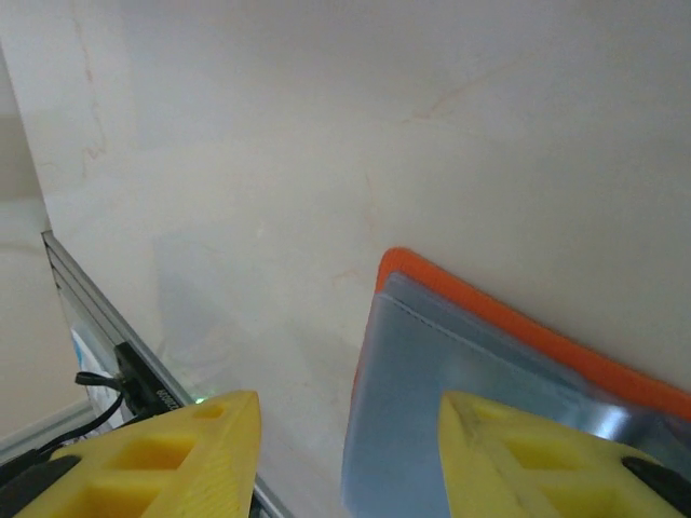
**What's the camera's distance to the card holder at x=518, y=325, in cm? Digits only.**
9.8

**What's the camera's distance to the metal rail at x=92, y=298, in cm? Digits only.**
41.4

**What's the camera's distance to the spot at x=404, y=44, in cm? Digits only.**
9.8

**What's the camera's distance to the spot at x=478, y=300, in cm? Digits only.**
10.4

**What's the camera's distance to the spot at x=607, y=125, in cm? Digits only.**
7.5

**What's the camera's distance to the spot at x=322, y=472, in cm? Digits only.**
19.4

